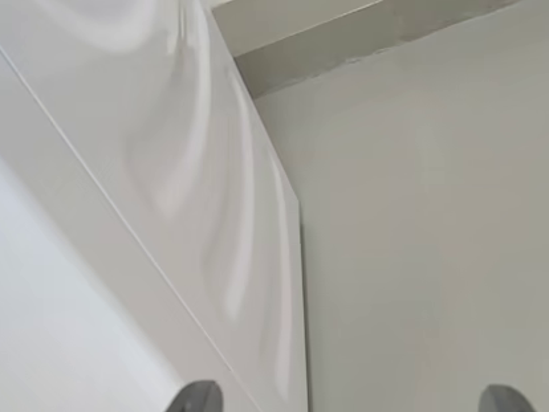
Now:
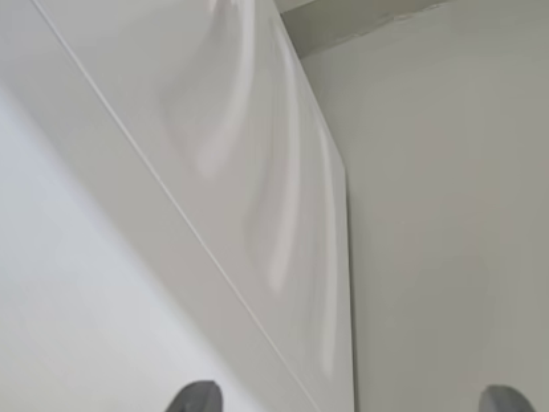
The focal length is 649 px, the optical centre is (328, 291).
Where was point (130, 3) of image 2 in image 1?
[97, 62]
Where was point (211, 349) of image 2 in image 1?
[173, 371]
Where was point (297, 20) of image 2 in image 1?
[250, 63]
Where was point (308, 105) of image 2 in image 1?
[263, 144]
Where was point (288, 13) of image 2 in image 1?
[241, 57]
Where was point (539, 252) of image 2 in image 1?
[477, 278]
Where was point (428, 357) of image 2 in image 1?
[377, 376]
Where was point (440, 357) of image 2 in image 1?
[388, 376]
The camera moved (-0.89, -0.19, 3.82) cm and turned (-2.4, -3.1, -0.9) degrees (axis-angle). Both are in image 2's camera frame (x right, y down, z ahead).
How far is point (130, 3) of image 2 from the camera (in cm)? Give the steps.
Match in image 1: (97, 62)
Lens distortion: small
Without the rotation = (97, 62) rotated by (2.4, 3.1, 0.9) degrees = (136, 32)
Shift in y = 32 − 3 = 29 px
Pixels from centre = 32 − 291 = -259 px
Depth = (focal length × move down − pixels from centre × move ahead) / shift = (649 × (-0.19) − (-259) × 3.82) / 29 = (-123.31 − (-989.38)) / 29 = 866.07 / 29 = 29.9 cm
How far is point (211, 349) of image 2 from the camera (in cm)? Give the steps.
Match in image 1: (173, 371)
Lens distortion: small
Without the rotation = (173, 371) rotated by (2.4, 3.1, 0.9) degrees = (209, 341)
Shift in y = 341 − 349 = -8 px, too small to triangulate
Depth ≈ 29.5 cm
